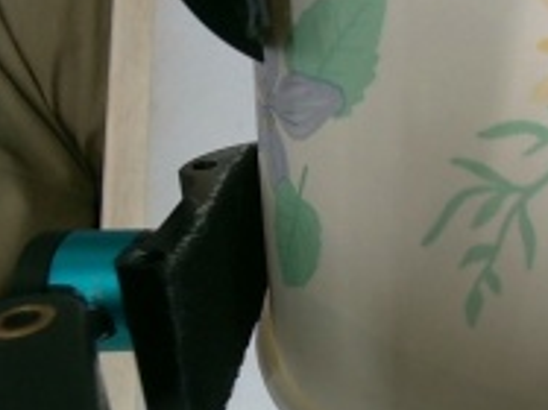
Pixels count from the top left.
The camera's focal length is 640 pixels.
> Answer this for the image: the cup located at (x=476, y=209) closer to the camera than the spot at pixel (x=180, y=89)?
yes
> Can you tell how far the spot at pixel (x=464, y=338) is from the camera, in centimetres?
6.2 cm, roughly.
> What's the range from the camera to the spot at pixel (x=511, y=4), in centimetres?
Approximately 5.5 cm.
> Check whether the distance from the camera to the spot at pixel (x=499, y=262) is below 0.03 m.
no
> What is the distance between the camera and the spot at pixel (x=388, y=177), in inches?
Depth: 2.4 in.
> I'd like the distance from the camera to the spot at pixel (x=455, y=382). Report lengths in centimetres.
About 6.3 cm from the camera.
